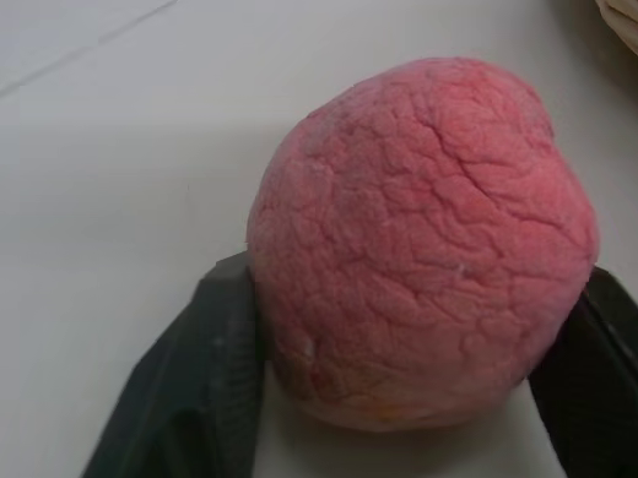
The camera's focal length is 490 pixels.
The real-world distance between the spot at pixel (x=293, y=390) and the spot at pixel (x=317, y=276) is approximately 1.9cm.
Going straight from the spot at pixel (x=393, y=341) to the spot at pixel (x=352, y=276) covers 1.0cm.
The camera sees the spot at pixel (x=293, y=390) at a depth of 7.5cm.
The spot at pixel (x=515, y=178) lies at a distance from the spot at pixel (x=136, y=397) of about 5.8cm.
The camera is separated from the spot at pixel (x=393, y=341) by 6.5cm.
